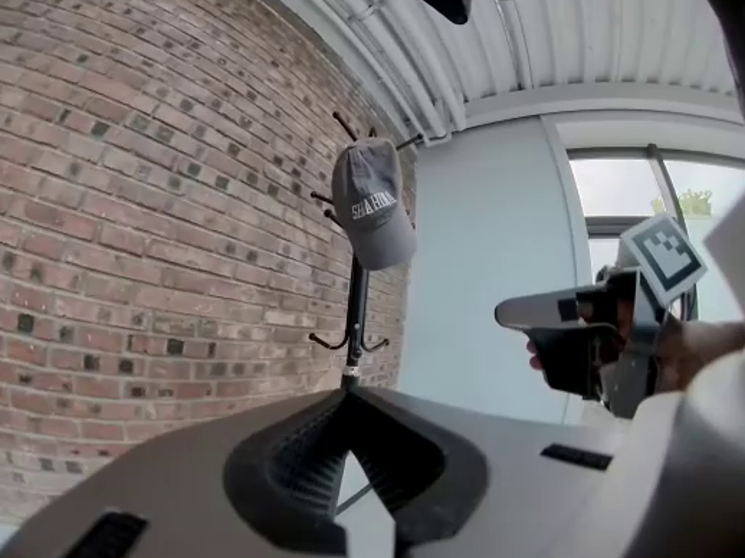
How broad is the cap seen at (371, 215)? Measure in cm.

Just about 12.7 cm.

distance the cap seen at (371, 215) and the brim seen at (391, 246)
Measure in cm.

About 6.9 cm.

